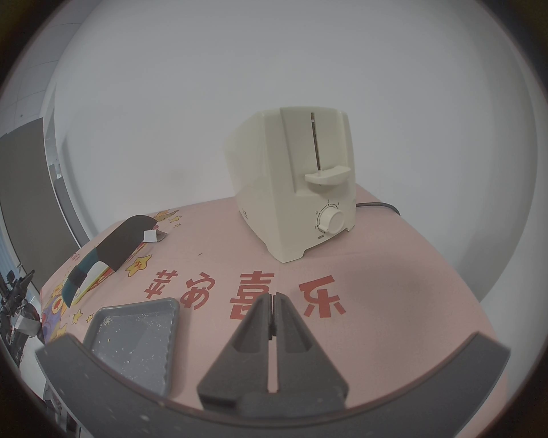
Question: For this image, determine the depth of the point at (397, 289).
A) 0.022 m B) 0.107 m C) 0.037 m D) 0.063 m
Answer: B

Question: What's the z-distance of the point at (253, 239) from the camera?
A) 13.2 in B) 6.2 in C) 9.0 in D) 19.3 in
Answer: C

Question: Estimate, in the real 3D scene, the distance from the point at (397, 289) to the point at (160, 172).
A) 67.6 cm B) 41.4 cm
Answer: A

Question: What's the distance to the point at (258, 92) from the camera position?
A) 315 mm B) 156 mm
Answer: A

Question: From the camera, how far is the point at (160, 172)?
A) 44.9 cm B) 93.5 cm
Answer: A

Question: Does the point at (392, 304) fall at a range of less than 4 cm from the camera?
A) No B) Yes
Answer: A

